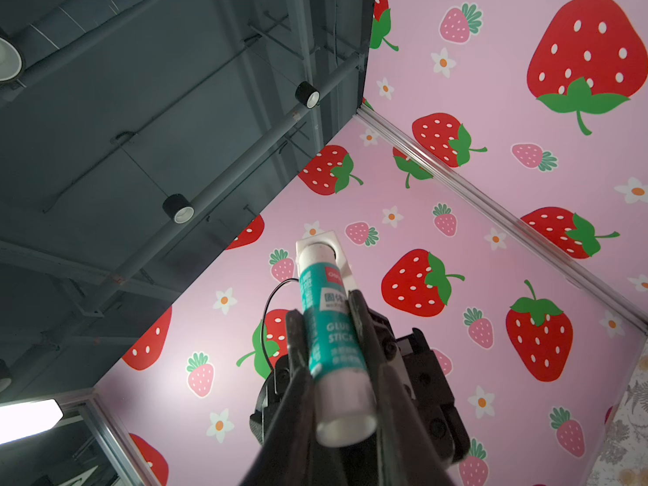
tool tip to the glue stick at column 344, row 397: 0.8 centimeters
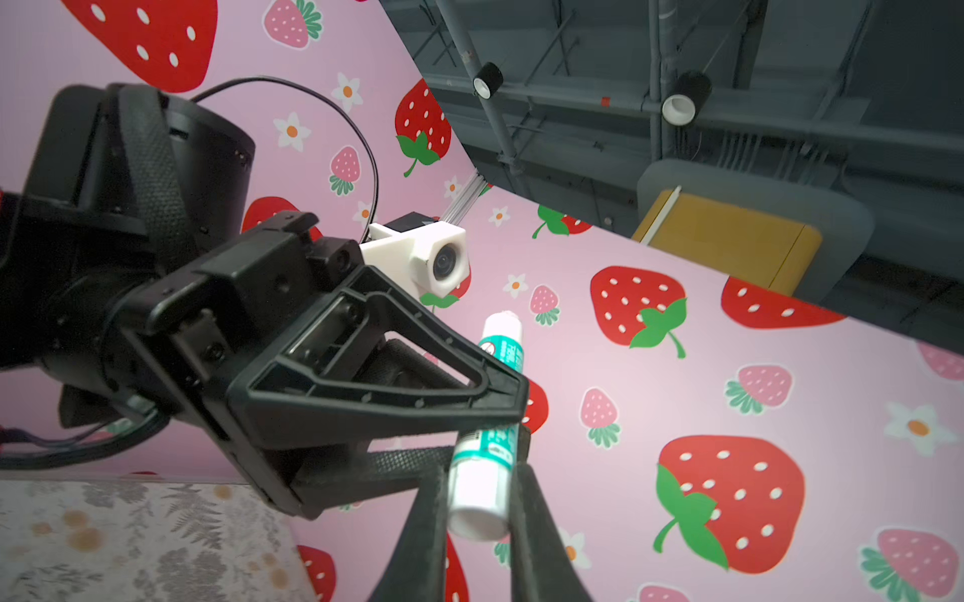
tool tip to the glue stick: 0.8 centimeters
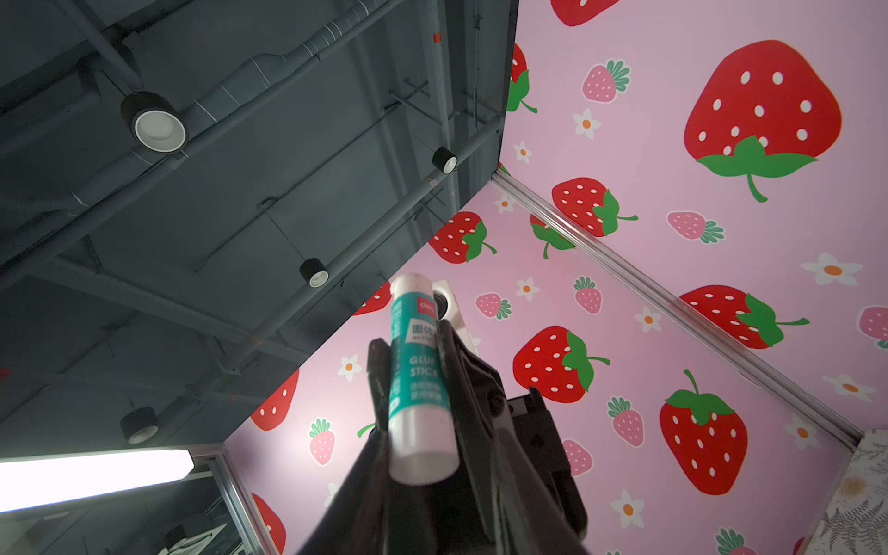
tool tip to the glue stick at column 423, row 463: 1.5 centimeters
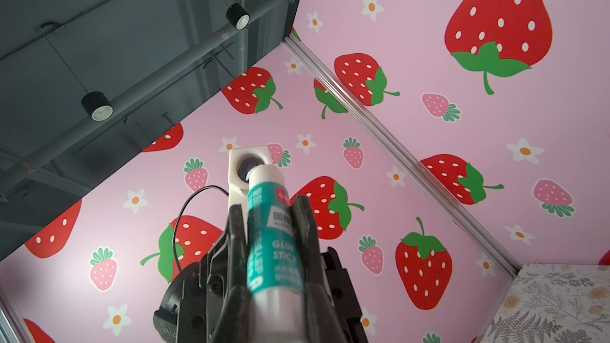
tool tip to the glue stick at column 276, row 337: 1.5 centimeters
